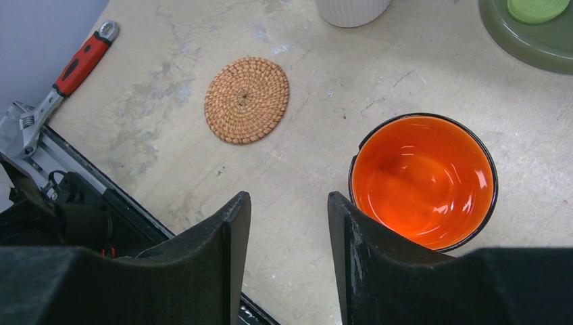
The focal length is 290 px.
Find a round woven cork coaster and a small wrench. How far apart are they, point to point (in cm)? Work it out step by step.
Round woven cork coaster: at (247, 91), depth ≈ 34.0 cm
Small wrench: at (24, 118), depth ≈ 43.7 cm
Gap across the image ≈ 35.1 cm
Depth gap = 43.7 − 34.0 = 9.7 cm
Total distance = √(gap across the image² + depth gap²) = √(35.1² + 9.7²) = 36.4 cm
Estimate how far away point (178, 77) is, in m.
0.385
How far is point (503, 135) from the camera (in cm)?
25.6
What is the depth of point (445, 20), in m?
0.293
